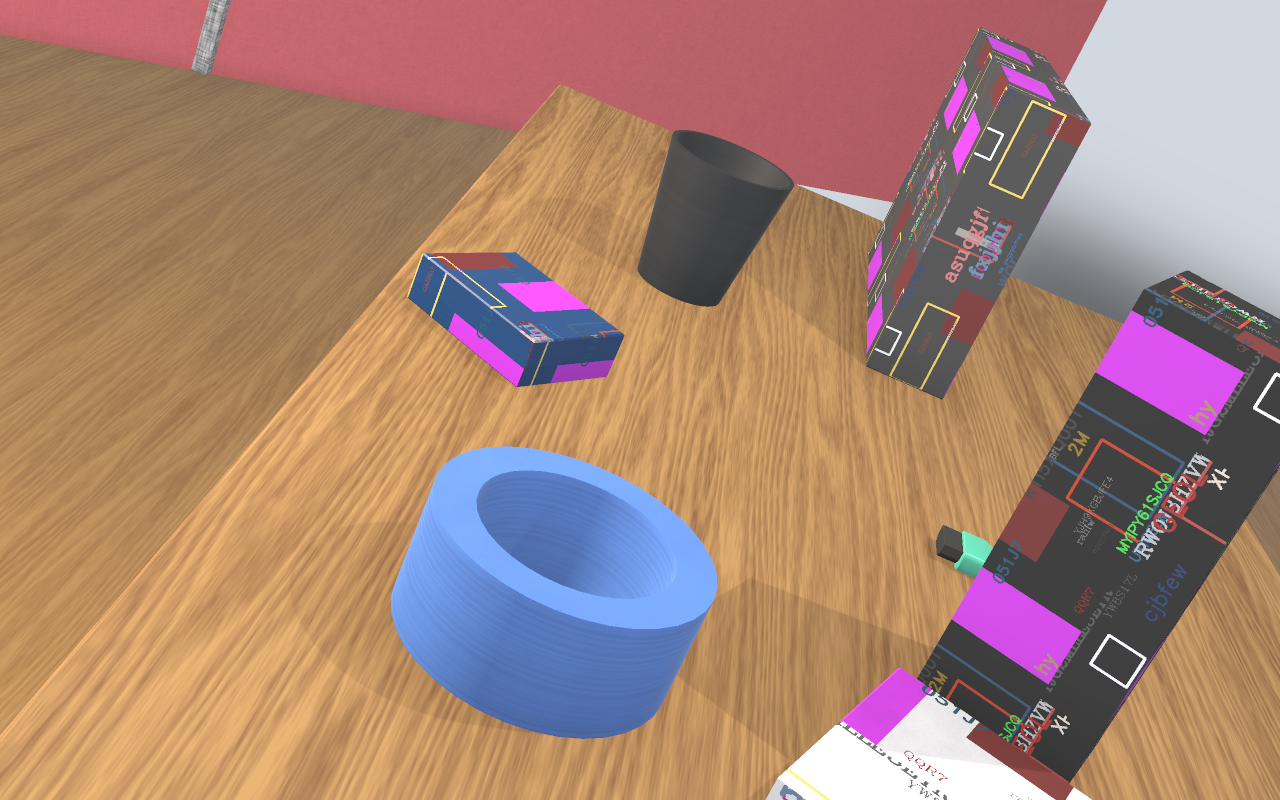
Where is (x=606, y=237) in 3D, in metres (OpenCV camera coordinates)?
(-0.022, -0.108, 0.971)

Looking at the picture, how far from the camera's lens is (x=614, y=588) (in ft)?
1.847

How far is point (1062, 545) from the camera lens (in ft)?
1.789

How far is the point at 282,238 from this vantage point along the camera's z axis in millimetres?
3127

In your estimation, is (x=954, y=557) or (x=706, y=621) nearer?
(x=706, y=621)

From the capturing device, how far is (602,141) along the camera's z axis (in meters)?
1.175

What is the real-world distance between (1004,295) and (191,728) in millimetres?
939

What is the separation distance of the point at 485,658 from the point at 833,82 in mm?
4839

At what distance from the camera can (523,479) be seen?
1.797 feet

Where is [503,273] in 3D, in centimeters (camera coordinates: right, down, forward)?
(-7.2, -6.6, 76.9)

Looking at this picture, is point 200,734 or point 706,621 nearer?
point 200,734

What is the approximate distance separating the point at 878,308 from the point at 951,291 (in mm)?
89

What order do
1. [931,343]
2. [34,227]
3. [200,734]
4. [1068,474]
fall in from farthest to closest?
[34,227]
[931,343]
[1068,474]
[200,734]

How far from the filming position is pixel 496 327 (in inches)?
28.45

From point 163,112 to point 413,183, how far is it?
0.624 meters

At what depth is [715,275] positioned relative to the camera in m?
0.912

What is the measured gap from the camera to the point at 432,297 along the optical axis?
2.459ft
